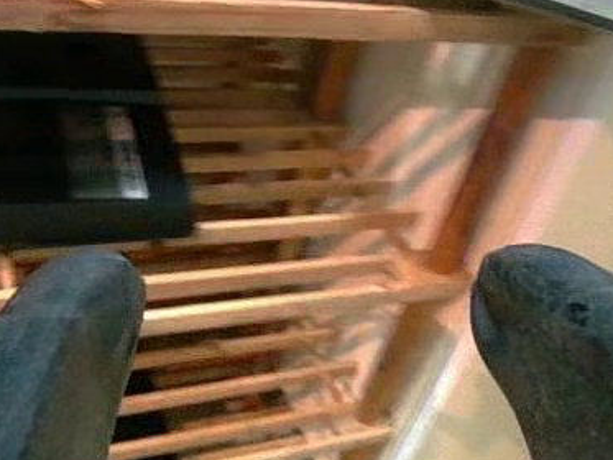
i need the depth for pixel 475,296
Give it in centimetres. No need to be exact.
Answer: 10 centimeters.
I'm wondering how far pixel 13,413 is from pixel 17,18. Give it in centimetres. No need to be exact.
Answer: 24 centimeters.
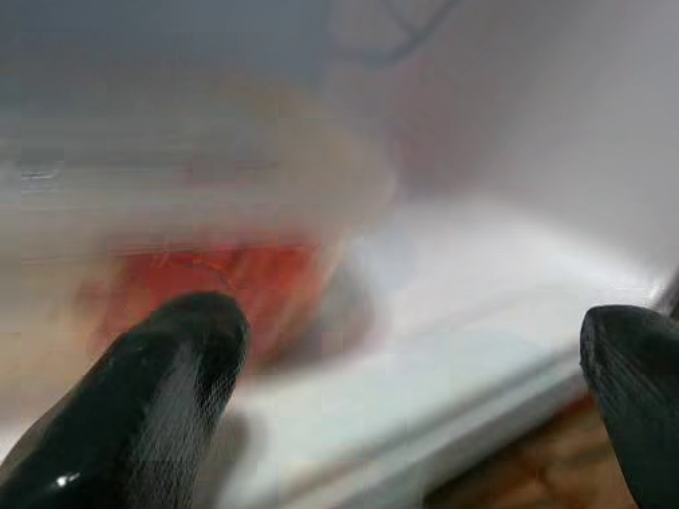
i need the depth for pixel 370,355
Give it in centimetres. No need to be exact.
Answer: 18 centimeters.
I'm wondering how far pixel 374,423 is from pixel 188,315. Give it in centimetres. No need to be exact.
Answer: 8 centimeters.
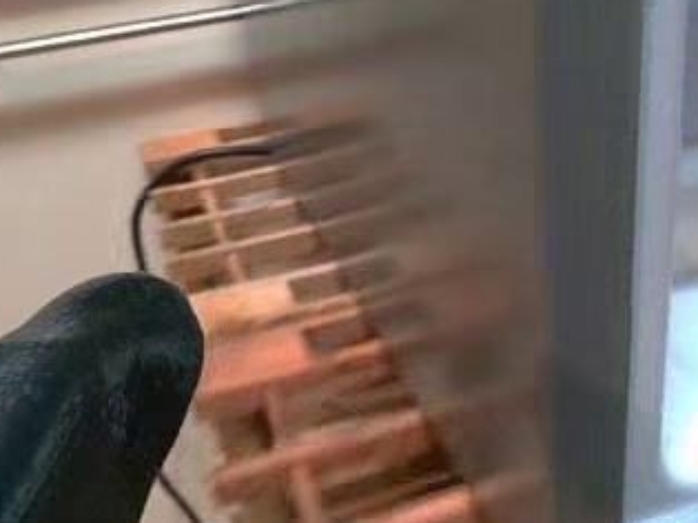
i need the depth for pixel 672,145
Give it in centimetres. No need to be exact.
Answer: 19 centimeters.
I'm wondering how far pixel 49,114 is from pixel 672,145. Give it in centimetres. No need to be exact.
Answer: 50 centimeters.
